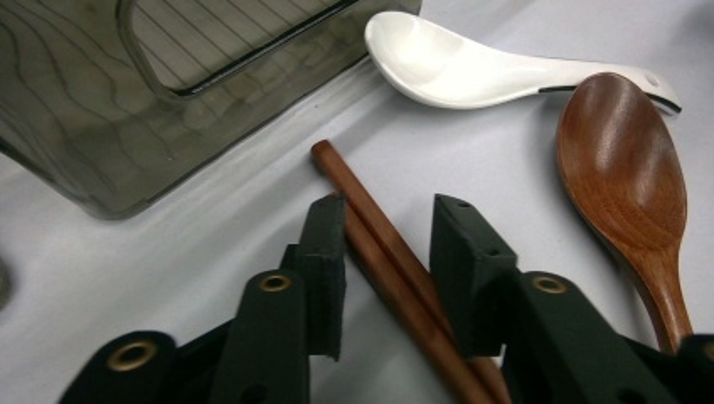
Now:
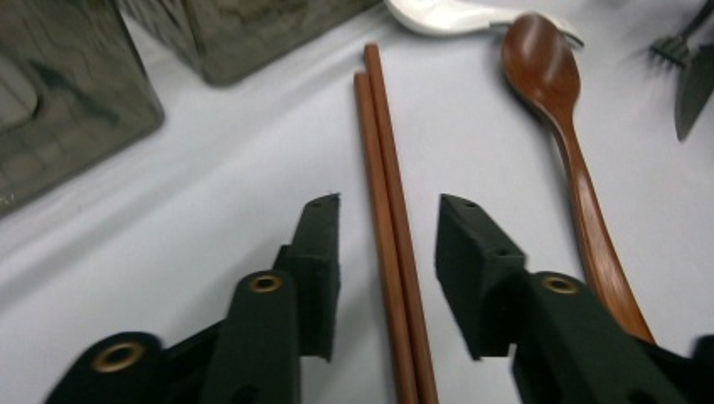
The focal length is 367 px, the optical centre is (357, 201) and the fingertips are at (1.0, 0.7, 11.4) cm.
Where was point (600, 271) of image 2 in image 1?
out of view
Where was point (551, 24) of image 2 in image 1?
[634, 88]
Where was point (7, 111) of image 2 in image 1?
out of view
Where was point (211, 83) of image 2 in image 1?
[97, 214]
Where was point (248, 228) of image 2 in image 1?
out of view
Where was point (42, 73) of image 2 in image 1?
out of view
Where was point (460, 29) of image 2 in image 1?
[492, 99]
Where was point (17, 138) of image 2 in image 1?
out of view
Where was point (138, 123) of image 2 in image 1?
out of view
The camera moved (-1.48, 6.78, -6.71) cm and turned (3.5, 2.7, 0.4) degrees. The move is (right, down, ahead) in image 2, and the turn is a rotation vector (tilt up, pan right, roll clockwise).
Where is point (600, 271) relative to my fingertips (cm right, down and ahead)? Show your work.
Same point in image 1: out of view, so can't triangulate
Estimated depth ≈ 14.4 cm
Right of the camera ≈ 9.7 cm
Down from the camera ≈ 2.8 cm
Offset = (right, down, depth) − fingertips = (9.7, 2.8, 14.4) − (1.0, 0.7, 11.4) = (8.7, 2.1, 3.0) cm
If I closed now, would that point be between the fingertips? no
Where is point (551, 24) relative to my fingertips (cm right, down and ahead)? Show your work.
Same point in image 1: (634, 88)
Lens distortion: small
Corrected for the turn = (634, 88) rotated by (-3.5, -2.7, -0.4) degrees = (603, 114)
Parallax in y = 114 − 24 = 90 px
Pixels from centre = 114 − 201 = -87 px
Depth = (focal length × move down − pixels from centre × move ahead) / parallax = (367 × 6.78 − (-87) × (-6.71)) / 90 = (2488.26 − 583.77) / 90 = 1904.49 / 90 = 21.2 cm
Right of the camera ≈ 11.4 cm
Down from the camera ≈ -10.4 cm
Offset = (right, down, depth) − fingertips = (11.4, -10.4, 21.2) − (1.0, 0.7, 11.4) = (10.4, -11.1, 9.8) cm
If I closed now, would that point be between the fingertips? no
